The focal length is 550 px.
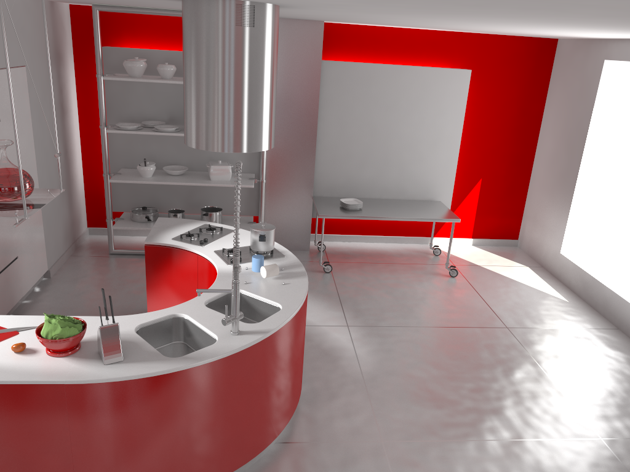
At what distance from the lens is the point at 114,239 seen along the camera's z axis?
21.5ft

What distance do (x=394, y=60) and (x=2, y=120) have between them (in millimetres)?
4076

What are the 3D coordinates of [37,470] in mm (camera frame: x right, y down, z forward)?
(-1331, 1124, 2614)

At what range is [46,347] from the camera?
103 inches

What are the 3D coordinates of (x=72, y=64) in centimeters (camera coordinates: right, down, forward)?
(-264, -187, 594)

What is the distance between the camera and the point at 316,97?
599 centimetres

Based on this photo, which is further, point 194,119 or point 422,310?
point 422,310

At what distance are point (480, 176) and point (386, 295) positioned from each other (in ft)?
7.67

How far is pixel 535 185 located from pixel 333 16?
3.57m

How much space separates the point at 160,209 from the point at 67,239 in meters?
1.05

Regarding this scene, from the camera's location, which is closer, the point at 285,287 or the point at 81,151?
the point at 285,287

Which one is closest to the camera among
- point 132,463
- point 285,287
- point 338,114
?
point 132,463

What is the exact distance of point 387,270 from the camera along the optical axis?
6.18 m

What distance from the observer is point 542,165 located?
262 inches

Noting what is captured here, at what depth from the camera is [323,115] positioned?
6137 millimetres

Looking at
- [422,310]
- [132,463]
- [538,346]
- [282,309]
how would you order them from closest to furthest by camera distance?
1. [132,463]
2. [282,309]
3. [538,346]
4. [422,310]

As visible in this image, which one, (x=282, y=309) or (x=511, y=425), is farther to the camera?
(x=511, y=425)

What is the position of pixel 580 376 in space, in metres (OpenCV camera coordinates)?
(2.13, 1.13, 4.37)

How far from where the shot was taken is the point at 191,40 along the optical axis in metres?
3.50

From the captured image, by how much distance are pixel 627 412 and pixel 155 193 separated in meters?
5.02

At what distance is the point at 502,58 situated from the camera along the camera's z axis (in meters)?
6.39

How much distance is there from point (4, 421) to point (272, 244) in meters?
2.04

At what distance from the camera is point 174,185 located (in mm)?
6254
